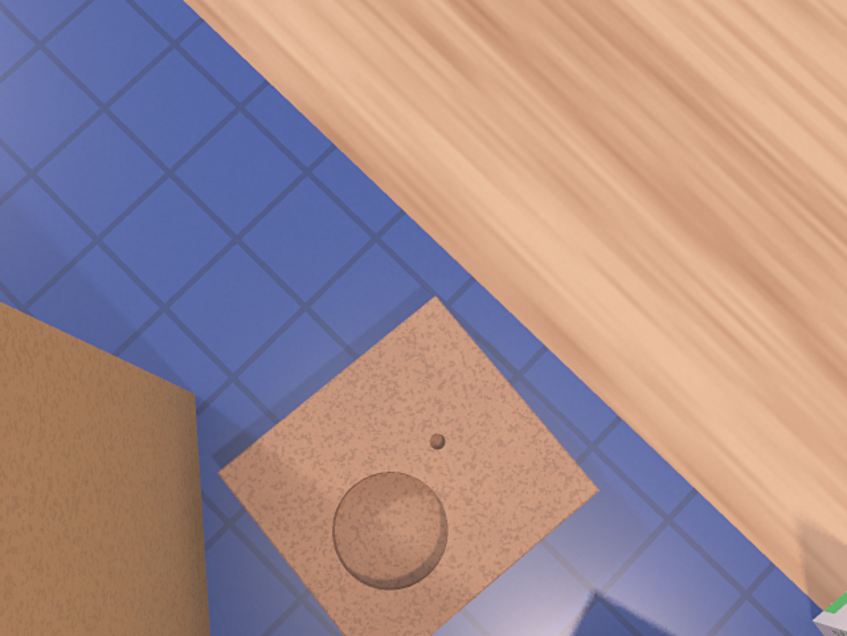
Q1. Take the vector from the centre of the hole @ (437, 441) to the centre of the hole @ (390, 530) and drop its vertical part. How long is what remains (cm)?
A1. 2.8

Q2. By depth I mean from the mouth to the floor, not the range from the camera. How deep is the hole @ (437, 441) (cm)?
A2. 0.4

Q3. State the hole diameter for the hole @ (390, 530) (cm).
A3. 3.3

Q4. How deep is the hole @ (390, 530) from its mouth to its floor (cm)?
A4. 0.9

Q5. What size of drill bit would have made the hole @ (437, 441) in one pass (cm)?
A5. 0.5

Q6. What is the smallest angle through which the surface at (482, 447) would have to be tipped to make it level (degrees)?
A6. 0

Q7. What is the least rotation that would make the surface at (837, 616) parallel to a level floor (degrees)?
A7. 90

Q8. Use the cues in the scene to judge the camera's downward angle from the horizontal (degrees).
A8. 80

